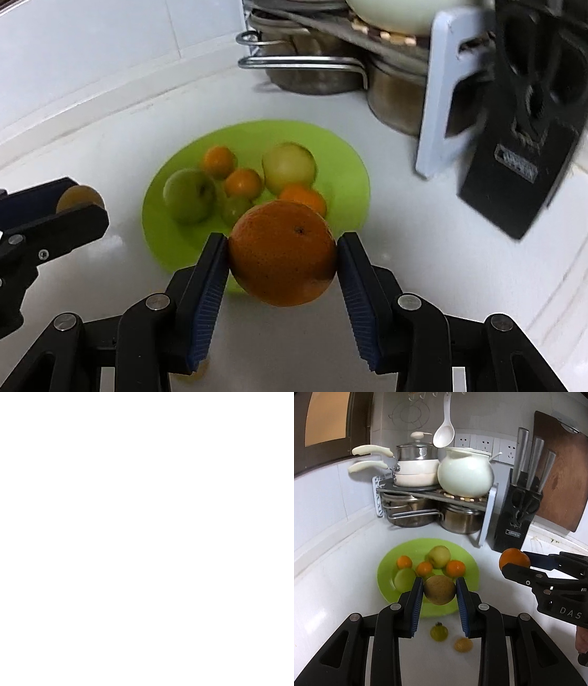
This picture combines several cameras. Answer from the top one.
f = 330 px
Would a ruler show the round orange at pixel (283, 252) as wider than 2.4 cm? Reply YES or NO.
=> YES
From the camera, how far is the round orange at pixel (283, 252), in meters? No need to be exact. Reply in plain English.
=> The range from the camera to the round orange at pixel (283, 252) is 0.10 m.
